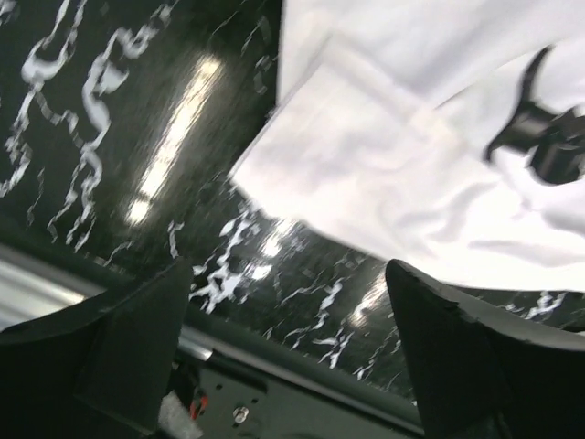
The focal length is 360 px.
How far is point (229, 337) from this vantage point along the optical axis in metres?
0.34

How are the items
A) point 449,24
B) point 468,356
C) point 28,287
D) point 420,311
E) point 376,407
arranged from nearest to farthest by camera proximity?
point 468,356
point 420,311
point 449,24
point 28,287
point 376,407

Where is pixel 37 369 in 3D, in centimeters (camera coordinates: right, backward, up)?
(-4.4, -6.0, -2.5)

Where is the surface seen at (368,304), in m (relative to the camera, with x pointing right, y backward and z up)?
(0.071, -0.336, -0.077)

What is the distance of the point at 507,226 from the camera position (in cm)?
31.2

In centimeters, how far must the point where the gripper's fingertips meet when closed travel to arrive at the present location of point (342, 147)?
15.6

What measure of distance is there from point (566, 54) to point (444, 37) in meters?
0.10

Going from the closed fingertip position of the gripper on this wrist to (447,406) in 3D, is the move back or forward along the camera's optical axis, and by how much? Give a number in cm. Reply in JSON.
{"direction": "back", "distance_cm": 5.5}

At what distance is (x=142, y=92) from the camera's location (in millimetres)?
255

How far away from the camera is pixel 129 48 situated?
244 millimetres

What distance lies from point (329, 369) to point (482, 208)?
0.21m

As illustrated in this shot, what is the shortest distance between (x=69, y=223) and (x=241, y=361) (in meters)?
0.20

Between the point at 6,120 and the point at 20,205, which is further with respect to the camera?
the point at 20,205

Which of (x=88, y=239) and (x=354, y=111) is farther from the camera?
(x=88, y=239)

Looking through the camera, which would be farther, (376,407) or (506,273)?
(376,407)

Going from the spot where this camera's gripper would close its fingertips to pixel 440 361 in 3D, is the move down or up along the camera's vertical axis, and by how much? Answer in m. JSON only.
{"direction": "down", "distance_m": 0.020}

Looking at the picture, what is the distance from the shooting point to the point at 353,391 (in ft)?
1.24

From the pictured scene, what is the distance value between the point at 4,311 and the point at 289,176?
0.886 feet

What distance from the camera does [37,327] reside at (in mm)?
74

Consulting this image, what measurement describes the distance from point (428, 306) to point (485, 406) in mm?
35

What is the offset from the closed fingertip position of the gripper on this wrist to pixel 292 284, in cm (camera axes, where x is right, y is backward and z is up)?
(0.0, -17.4, -3.7)

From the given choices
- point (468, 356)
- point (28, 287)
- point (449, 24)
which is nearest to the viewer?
point (468, 356)

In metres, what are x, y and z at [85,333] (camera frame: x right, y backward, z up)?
(-0.044, -0.074, -0.023)

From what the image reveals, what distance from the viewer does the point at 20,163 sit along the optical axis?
0.880ft

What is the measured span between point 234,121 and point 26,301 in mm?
238

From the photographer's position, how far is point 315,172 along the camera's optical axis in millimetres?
285

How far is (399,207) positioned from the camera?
30.0cm
